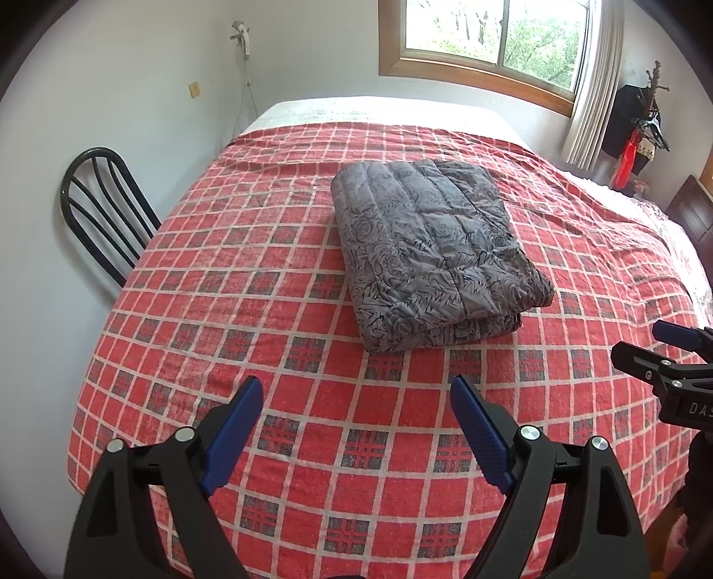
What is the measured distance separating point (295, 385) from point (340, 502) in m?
0.141

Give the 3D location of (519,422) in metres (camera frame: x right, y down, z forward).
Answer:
(0.189, 0.138, 0.253)

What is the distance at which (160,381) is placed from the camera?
300mm

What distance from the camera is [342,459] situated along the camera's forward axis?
249mm

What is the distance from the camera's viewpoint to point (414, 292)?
0.264 m

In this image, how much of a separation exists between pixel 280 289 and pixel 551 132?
2212 millimetres

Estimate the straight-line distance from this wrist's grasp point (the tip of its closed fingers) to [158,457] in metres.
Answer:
0.096

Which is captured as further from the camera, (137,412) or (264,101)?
(264,101)

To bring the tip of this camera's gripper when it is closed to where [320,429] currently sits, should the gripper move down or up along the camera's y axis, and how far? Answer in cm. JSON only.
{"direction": "down", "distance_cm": 9.9}

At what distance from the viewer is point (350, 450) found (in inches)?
9.99

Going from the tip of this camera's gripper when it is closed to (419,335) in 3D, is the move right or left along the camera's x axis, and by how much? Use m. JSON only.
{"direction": "right", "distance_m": 0.068}

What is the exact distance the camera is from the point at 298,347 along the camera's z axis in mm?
323

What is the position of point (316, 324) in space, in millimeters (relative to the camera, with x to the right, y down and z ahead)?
(-50, 26, 339)

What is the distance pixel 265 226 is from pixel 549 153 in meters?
2.194

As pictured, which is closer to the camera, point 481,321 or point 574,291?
point 481,321

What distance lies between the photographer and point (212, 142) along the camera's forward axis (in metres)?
1.261

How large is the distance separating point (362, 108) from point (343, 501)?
1.081m

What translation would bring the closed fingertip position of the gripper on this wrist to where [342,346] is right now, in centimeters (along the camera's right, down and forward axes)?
(-1.6, 1.7, 19.1)

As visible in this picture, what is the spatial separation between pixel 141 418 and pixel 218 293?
0.741 feet

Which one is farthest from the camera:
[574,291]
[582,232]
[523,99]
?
[523,99]

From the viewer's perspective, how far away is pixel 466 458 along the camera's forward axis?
240 mm

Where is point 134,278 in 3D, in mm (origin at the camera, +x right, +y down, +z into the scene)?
(-445, -49, 415)

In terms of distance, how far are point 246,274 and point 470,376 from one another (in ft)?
1.119

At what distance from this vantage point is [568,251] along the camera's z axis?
15.69 inches

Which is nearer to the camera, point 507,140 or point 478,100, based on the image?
point 507,140

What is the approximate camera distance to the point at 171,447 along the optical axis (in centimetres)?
6.4

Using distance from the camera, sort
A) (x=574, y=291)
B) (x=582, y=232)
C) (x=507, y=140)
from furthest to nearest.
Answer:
1. (x=507, y=140)
2. (x=582, y=232)
3. (x=574, y=291)
